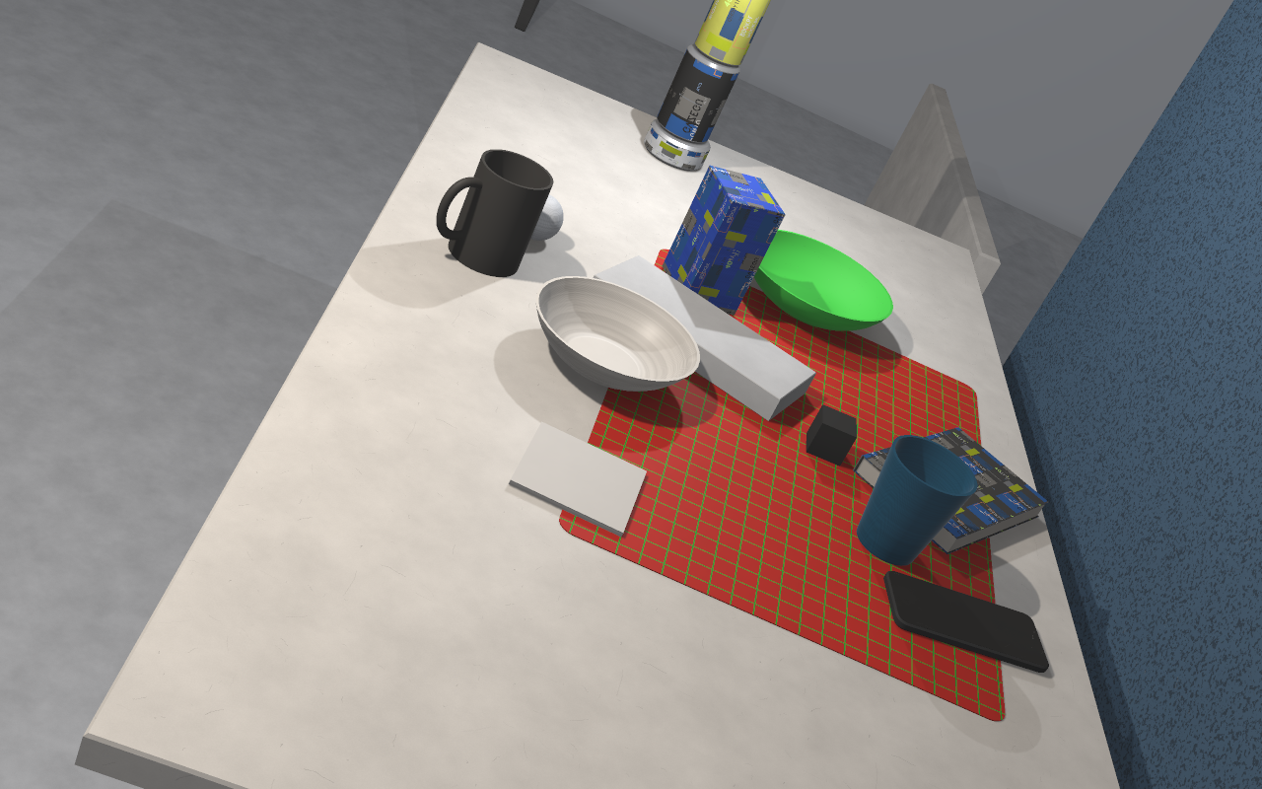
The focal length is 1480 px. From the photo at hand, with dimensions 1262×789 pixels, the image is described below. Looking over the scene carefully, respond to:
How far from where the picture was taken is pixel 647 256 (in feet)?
5.546

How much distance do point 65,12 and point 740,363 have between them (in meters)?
2.411

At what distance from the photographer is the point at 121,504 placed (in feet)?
6.927

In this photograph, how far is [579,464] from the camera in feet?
4.211

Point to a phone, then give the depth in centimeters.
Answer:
(964, 621), 131.4 centimeters

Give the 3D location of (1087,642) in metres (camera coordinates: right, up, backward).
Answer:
(0.512, -0.278, -1.661)

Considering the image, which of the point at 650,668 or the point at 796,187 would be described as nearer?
the point at 650,668

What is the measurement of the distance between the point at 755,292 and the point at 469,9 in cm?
289.2

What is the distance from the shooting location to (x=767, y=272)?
1762mm

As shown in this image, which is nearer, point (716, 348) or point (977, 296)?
point (716, 348)

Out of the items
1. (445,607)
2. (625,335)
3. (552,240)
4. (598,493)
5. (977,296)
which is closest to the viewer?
(445,607)

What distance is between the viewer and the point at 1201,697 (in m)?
1.410

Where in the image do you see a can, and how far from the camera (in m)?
[674,149], 1.926 m

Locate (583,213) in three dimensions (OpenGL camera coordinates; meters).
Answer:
(-0.055, 0.209, -1.718)

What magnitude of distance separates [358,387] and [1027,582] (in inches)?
26.19

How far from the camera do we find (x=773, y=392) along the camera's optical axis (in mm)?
1479

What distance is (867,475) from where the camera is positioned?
1.465m

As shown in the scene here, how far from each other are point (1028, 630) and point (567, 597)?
0.461 m

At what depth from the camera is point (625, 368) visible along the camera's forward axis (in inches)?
57.18
